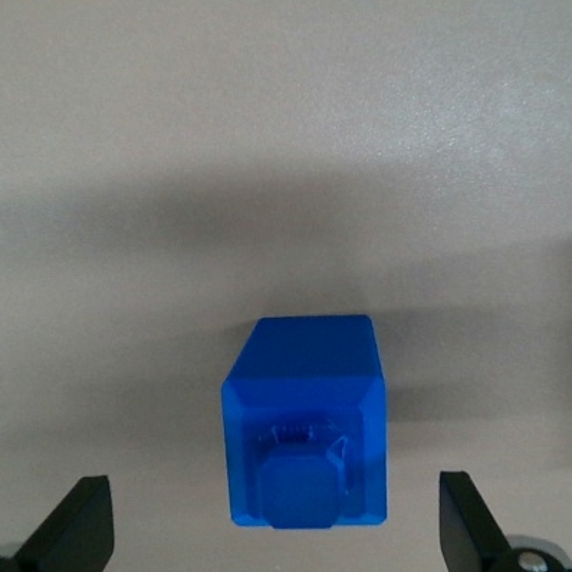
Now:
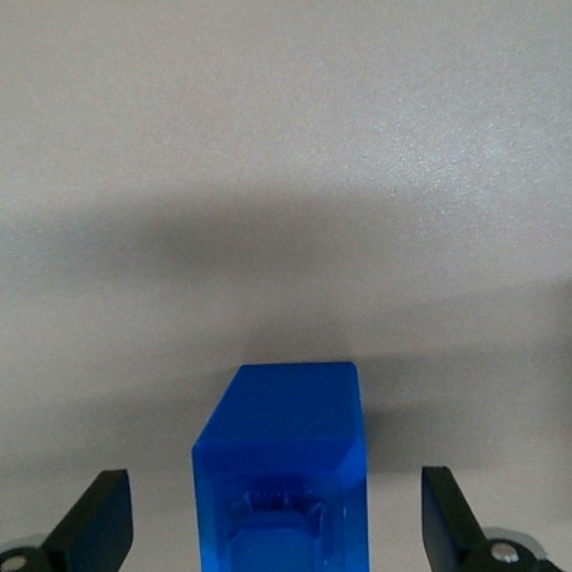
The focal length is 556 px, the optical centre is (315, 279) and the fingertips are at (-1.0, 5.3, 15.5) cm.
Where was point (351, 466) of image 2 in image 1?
[371, 403]
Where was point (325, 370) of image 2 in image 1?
[341, 321]
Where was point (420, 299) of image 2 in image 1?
[433, 255]
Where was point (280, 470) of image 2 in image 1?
[305, 406]
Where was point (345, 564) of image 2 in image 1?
[365, 494]
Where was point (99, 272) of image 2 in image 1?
[119, 235]
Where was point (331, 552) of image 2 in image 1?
[352, 483]
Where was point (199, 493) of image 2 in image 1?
[227, 428]
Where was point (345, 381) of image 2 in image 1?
[362, 331]
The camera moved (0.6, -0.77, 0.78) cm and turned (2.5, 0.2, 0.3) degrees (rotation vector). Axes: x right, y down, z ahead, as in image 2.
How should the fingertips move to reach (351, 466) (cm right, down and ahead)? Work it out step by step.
Match in image 1: (371, 403)
Lens distortion: small
With the camera's turn undone = (371, 403) rotated by (-2.5, -0.2, -0.3) degrees = (370, 428)
Parallax in y = 428 - 466 = -38 px
Pixels from centre = 428 - 279 = 149 px
Depth = (focal length × move down - pixels from centre × move ahead) / parallax = (556 × (-0.77) - 149 × 0.78) / (-38) = (-428.12 - 116.22) / (-38) = -544.34 / (-38) = 14.3 cm
Right of the camera = (x - centre x) × depth / focal length = (351 - 315) × 14.3 / 556 = 0.9 cm
Down from the camera = (y - centre y) × depth / focal length = (466 - 279) × 14.3 / 556 = 4.8 cm
Offset = (right, down, depth) - fingertips = (0.9, 4.8, 14.3) - (-1.0, 5.3, 15.5) = (1.9, -0.5, -1.2) cm
If I closed now, would that point be between the fingertips? yes
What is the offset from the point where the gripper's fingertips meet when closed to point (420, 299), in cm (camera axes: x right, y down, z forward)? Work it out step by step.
Match in image 1: (433, 255)
Lens distortion: small
With the camera's turn undone = (433, 255) rotated by (-2.5, -0.2, -0.3) degrees = (431, 279)
Parallax in y = 279 - 299 = -20 px
Pixels from centre = 279 - 279 = 0 px
Depth = (focal length × move down - pixels from centre × move ahead) / parallax = (556 × (-0.77) - 0 × 0.78) / (-20) = (-428.12 - 0) / (-20) = -428.12 / (-20) = 21.4 cm
Right of the camera = (x - centre x) × depth / focal length = (420 - 315) × 21.4 / 556 = 4.0 cm
Down from the camera = (y - centre y) × depth / focal length = (299 - 279) × 21.4 / 556 = 0.8 cm
Offset = (right, down, depth) - fingertips = (4.0, 0.8, 21.4) - (-1.0, 5.3, 15.5) = (5.0, -4.5, 5.9) cm
If I closed now, would that point be between the fingertips? no
